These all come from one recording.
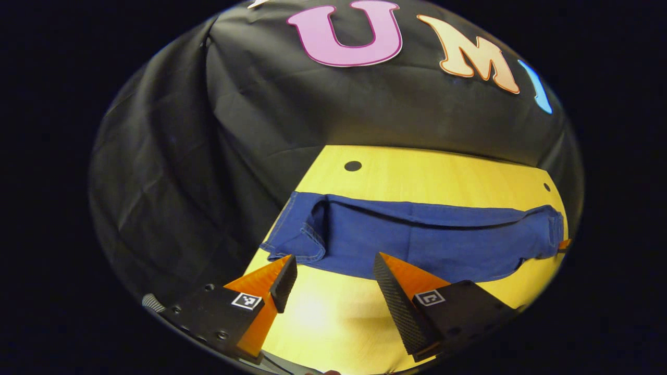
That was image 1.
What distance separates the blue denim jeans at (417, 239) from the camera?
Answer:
29.4 cm
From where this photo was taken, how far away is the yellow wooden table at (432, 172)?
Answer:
43.8 cm
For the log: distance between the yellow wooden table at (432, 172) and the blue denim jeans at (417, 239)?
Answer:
26.3 cm
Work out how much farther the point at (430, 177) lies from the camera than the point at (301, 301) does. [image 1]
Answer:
18.3 cm
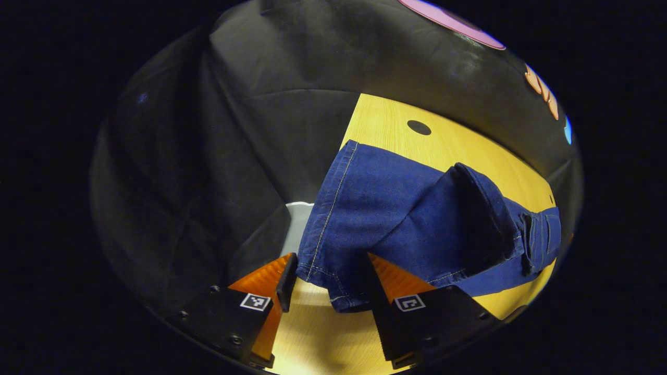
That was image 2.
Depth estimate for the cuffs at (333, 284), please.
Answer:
12.1 cm
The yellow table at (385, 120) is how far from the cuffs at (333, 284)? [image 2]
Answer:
32.8 cm
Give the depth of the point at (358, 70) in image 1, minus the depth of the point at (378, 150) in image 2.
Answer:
14.3 cm
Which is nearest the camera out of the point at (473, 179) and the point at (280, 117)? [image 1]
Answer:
the point at (473, 179)
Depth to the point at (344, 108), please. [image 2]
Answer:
41.7 cm
